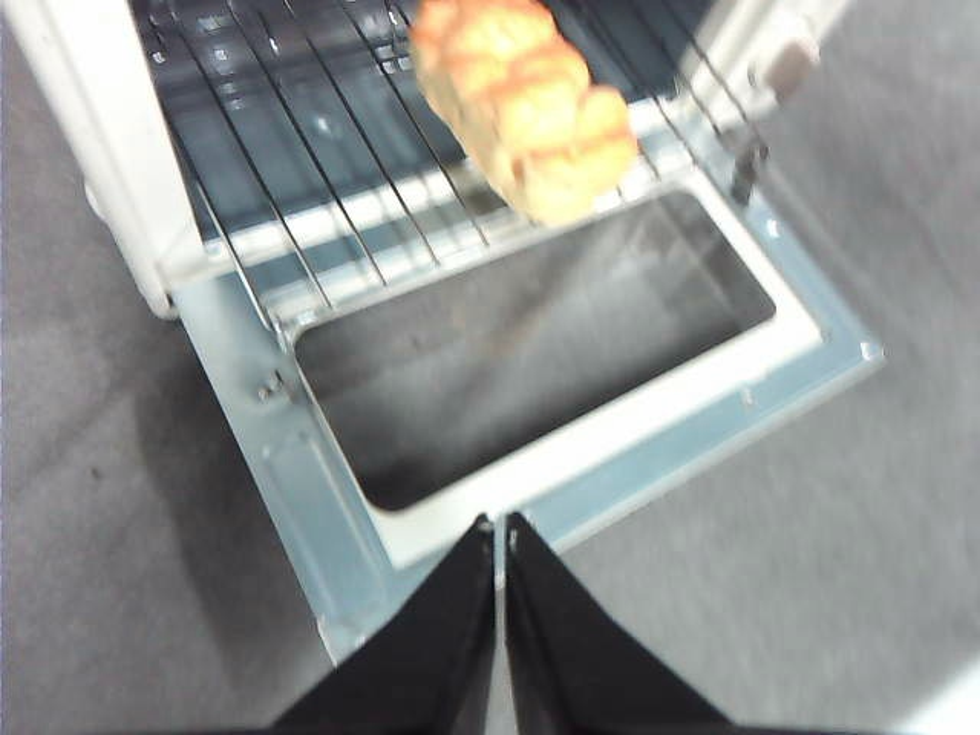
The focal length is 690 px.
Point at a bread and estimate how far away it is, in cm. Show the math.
Location: (545, 133)
Opposite edges: (460, 144), (573, 48)
Size in pixels = √((573 - 460)² + (144 - 48)²) = 148 px
True size ≈ 5.8 cm
Distance = focal length × true size / size in pixels = 690 × 5.8 / 148 = 27.0 cm
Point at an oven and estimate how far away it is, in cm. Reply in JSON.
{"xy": [426, 360], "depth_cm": 33.9}
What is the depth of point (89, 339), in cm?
30.8
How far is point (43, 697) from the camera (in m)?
0.248
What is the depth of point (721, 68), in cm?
37.0
